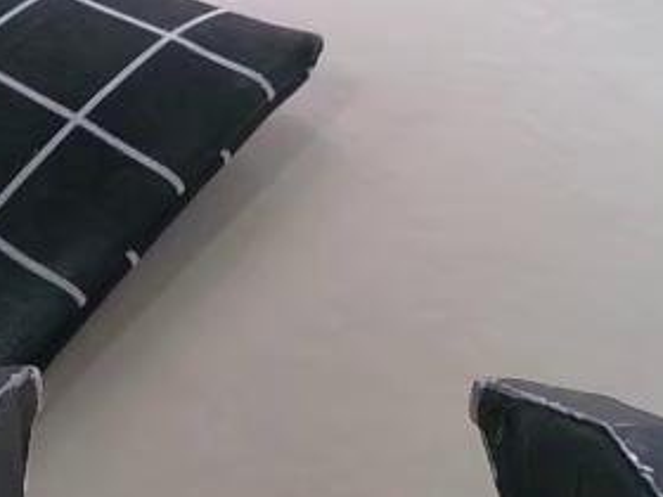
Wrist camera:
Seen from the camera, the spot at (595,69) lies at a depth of 24 centimeters.
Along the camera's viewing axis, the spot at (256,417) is 18 centimeters out.
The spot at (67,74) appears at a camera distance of 22 centimeters.
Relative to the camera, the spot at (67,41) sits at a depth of 23 centimeters.
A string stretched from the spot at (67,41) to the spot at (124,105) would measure 3 centimeters.
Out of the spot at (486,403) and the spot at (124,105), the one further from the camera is the spot at (124,105).
